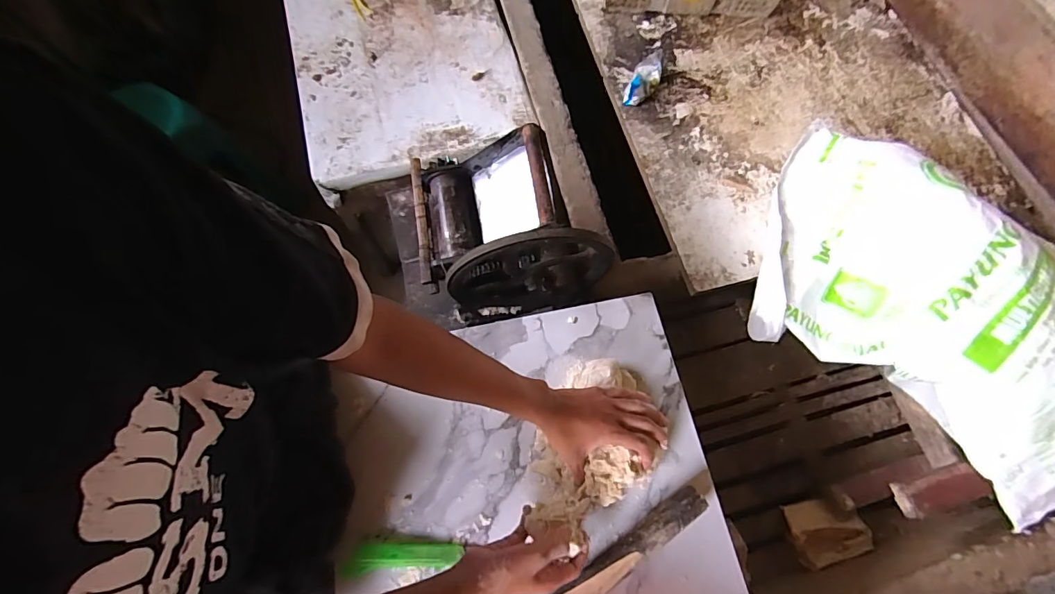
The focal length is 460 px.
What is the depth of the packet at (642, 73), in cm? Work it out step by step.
Opposite edges: (661, 49), (631, 106)
Actual span ≈ 14.6 cm
Span in pixels = √((661 - 631)² + (106 - 49)²) = 64 px
Distance from the camera = focal length × actual span / span in pixels = 460 × 14.6 / 64 = 104.9 cm
